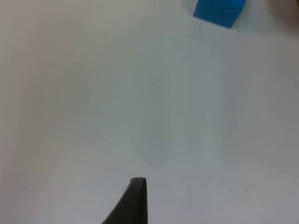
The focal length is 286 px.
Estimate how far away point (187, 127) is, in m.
0.333
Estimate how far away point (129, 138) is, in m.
0.329
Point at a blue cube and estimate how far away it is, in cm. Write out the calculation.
Pixel: (219, 12)
Endpoints: (193, 14), (239, 14)
Size in the image = 239 − 193 = 46 px
Physical size ≈ 5.7 cm
Depth = focal length × physical size ÷ size in the image = 286 × 5.7 ÷ 46 = 35.4 cm
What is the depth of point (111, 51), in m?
0.349
